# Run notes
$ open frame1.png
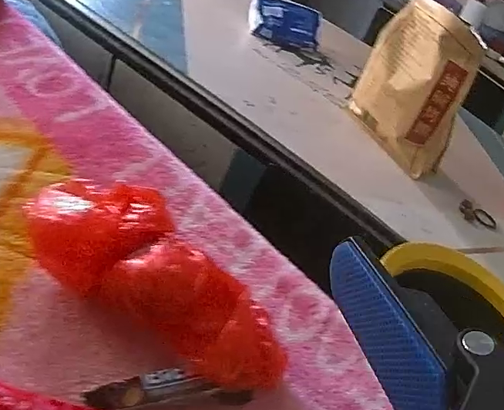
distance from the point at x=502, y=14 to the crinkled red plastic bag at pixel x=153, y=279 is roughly 2.192 m
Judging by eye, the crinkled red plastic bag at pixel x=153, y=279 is 0.204 m from the camera.
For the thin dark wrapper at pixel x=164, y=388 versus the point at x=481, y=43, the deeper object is the point at x=481, y=43.
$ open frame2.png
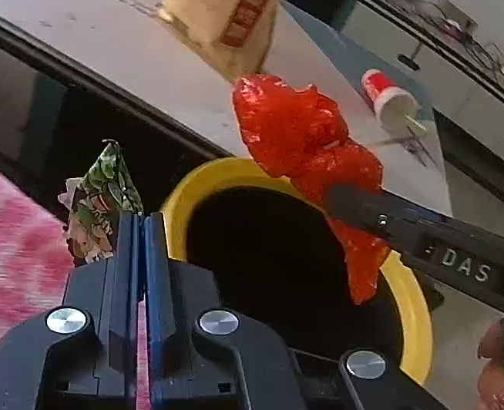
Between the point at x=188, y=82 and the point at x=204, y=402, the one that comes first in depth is the point at x=204, y=402.
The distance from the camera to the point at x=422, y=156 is 0.871 m.
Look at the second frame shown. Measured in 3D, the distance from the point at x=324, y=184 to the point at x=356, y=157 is 0.024 m.
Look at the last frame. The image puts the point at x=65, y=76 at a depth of 0.573 m.
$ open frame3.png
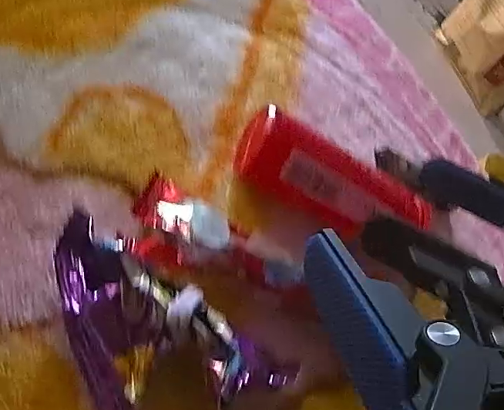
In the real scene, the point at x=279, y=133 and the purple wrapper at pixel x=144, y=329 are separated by 0.091 m, point to point.
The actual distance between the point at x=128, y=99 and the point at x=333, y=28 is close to 0.189 m.
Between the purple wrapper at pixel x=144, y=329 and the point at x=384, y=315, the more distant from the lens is the purple wrapper at pixel x=144, y=329.
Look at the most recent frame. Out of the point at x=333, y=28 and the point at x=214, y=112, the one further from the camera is the point at x=333, y=28.
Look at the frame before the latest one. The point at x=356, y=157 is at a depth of 0.253 m.
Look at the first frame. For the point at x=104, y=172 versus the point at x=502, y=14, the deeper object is the point at x=502, y=14.
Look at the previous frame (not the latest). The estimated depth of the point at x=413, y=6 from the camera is 1.896 m.
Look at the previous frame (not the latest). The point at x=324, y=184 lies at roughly 0.249 m from the camera.
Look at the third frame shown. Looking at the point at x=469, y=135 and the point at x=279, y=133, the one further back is the point at x=469, y=135.
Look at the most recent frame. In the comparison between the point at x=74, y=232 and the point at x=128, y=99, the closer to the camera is the point at x=74, y=232.
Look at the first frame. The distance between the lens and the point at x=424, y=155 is 0.745 m.
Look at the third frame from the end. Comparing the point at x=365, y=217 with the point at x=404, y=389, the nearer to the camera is the point at x=404, y=389.
